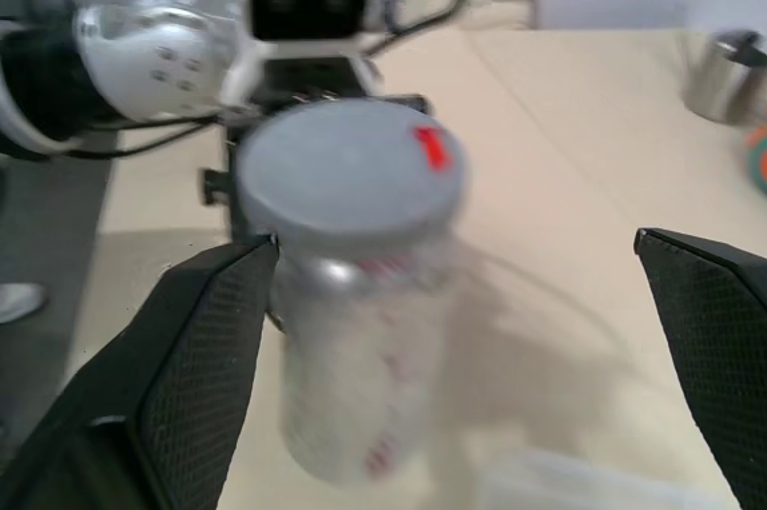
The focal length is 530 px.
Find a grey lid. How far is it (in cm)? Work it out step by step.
Location: (340, 176)
Endpoints: (237, 178), (463, 178)
Size in pixels = 463 − 237 = 226 px
Real size ≈ 5.0 cm
Distance from the camera = focal length × real size ÷ size in pixels = 530 × 5.0 ÷ 226 = 11.7 cm
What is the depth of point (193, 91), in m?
0.249
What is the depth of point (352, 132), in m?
0.130
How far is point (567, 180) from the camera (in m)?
0.468
